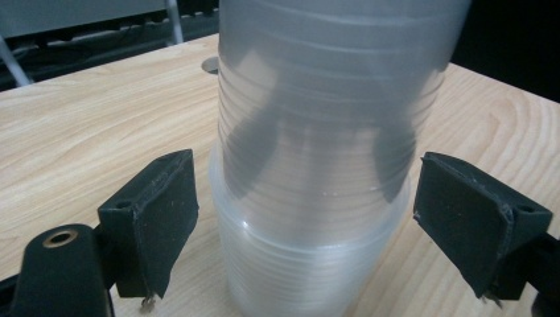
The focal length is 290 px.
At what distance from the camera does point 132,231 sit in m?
0.064

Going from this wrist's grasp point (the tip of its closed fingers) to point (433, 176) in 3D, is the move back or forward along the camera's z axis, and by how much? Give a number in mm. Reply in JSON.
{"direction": "back", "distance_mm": 21}

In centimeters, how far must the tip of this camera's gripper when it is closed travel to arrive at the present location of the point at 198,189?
11.8

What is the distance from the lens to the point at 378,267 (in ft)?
0.567

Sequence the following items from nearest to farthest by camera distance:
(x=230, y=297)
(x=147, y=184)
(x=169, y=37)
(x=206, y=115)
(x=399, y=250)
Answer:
(x=147, y=184) < (x=230, y=297) < (x=399, y=250) < (x=206, y=115) < (x=169, y=37)

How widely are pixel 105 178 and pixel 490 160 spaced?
12.46 inches

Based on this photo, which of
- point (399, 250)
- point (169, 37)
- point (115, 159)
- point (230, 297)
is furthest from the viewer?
point (169, 37)

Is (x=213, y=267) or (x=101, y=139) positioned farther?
(x=101, y=139)

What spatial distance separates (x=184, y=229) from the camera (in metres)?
0.093

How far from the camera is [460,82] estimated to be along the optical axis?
35.1 cm

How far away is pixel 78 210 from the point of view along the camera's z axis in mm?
190

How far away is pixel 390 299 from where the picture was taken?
0.524 ft

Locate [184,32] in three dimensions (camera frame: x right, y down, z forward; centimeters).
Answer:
(-63.4, -83.9, 189.1)

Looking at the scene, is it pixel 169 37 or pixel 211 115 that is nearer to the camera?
pixel 211 115

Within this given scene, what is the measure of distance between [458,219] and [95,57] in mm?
1880

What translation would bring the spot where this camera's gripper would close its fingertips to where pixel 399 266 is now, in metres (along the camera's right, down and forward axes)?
(0.063, 0.058, 0.061)

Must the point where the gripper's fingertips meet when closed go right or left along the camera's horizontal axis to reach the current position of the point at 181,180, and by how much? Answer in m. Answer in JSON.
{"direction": "left", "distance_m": 0.040}

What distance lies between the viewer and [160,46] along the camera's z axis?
1680 mm

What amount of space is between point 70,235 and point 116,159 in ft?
0.603

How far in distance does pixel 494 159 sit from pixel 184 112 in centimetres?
28.5

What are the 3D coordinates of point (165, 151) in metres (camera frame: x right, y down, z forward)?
(-0.094, -0.006, 0.235)

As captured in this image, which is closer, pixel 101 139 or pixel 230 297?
pixel 230 297

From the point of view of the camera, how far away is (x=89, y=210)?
19.0 centimetres

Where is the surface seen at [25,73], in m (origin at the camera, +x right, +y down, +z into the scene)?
(-1.159, -0.390, 1.298)

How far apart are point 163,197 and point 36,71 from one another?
1.808m

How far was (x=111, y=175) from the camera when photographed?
0.213 m

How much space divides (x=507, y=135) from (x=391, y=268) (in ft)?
0.681
